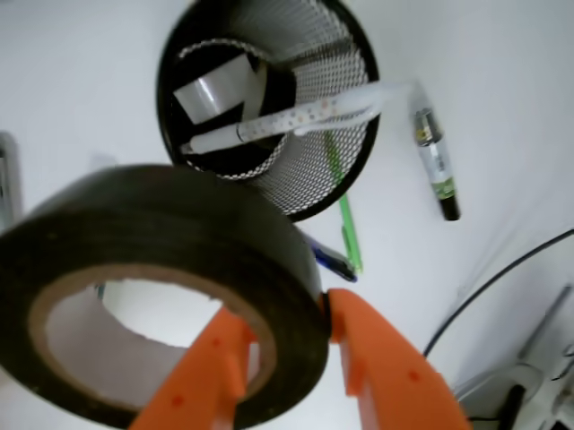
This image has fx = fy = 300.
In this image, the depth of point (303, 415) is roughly 33.6 centimeters.
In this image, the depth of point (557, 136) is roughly 37.3 centimeters.
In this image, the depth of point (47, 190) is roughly 18.0 centimeters.
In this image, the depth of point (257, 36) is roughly 16.9 centimeters.
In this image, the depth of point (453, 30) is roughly 26.1 centimeters.
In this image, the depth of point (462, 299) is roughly 40.3 centimeters.
